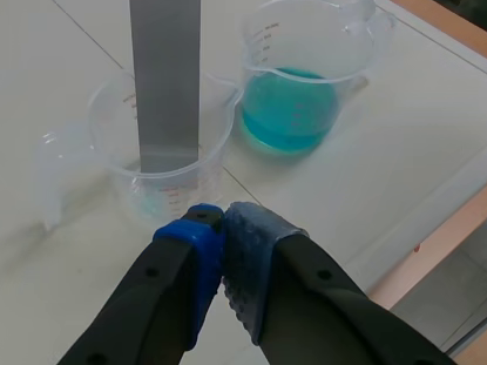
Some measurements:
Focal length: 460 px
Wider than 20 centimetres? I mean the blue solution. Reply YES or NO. NO
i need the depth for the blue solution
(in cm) 34.6 centimetres
